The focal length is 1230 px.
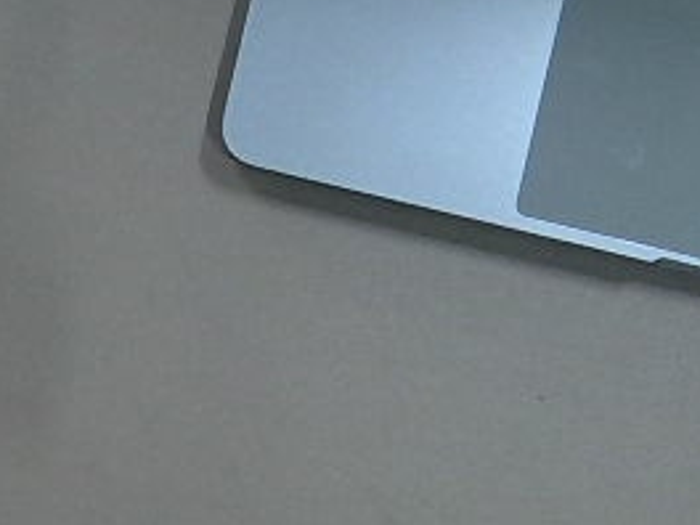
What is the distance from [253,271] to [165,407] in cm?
4.5

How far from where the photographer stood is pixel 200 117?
35.3cm

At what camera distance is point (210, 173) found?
0.35m

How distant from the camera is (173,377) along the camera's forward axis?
1.118ft

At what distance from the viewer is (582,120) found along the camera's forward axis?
367mm

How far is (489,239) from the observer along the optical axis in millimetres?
361

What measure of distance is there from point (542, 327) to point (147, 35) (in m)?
0.14

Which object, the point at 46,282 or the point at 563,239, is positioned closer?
the point at 46,282

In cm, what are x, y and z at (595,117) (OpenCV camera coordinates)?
(6.8, -4.0, 36.8)

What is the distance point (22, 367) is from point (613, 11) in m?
0.20

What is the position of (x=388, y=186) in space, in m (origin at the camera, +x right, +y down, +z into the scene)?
(0.010, -0.021, 0.356)

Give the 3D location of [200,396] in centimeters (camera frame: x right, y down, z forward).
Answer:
(-4.1, 3.7, 34.1)

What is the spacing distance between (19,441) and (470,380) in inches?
5.03

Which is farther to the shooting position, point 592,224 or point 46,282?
point 592,224

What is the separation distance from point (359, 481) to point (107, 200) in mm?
106

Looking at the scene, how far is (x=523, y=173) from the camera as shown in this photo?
0.36 meters

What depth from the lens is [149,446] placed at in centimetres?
33.7

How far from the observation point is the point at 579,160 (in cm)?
36.5

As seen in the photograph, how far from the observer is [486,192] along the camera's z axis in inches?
14.17

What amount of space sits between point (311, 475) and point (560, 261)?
9.3 cm
